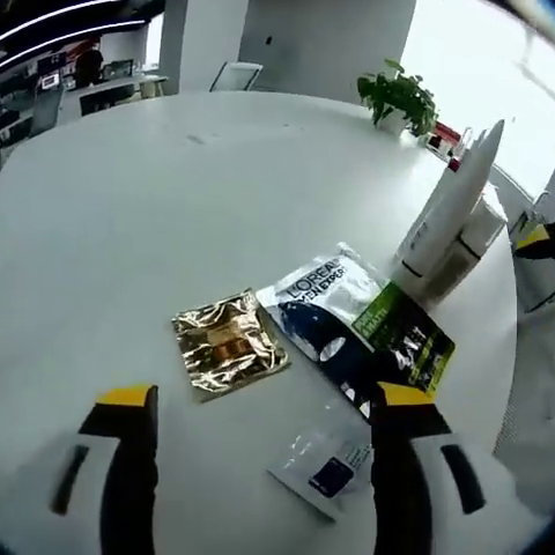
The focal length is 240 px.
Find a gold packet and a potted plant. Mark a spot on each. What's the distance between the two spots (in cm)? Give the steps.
Gold packet: pixel (229, 349), depth ≈ 15.2 cm
Potted plant: pixel (401, 104), depth ≈ 65.5 cm
Difference in the image plane ≈ 90.6 cm
Depth difference = 65.5 - 15.2 = 50.3 cm
Total distance = √(difference in the image plane² + depth difference²) = √(90.6² + 50.3²) = 103.6 cm
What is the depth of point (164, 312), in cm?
16.1
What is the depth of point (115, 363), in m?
0.130
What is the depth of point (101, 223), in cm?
20.8
